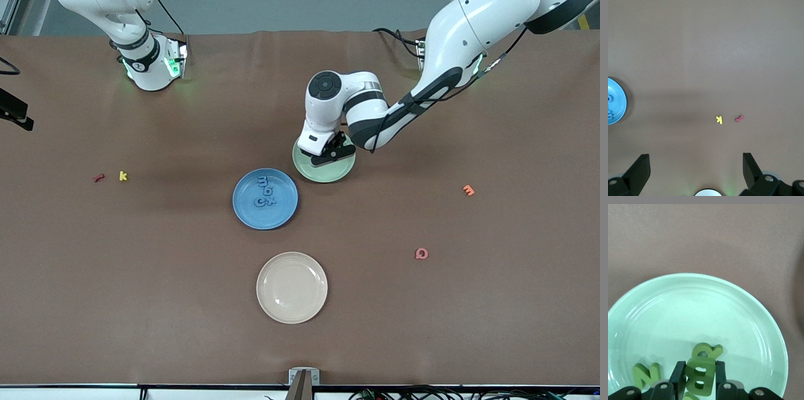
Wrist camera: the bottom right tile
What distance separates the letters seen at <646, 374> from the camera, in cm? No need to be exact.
21
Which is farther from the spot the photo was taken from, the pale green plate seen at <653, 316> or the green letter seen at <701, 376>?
pale green plate
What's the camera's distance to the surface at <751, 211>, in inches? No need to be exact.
7
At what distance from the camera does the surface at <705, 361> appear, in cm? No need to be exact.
14
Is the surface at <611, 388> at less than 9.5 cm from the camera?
no
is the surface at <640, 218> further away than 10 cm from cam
yes
